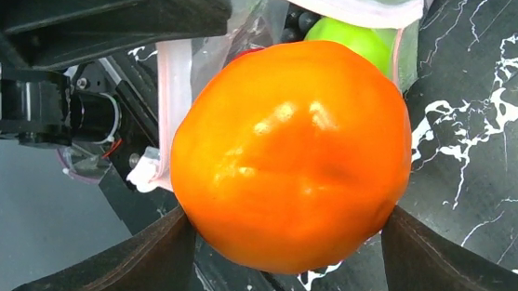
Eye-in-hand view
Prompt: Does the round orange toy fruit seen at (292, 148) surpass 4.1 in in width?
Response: no

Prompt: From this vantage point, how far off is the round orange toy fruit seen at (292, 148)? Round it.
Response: I'd estimate 0.11 m.

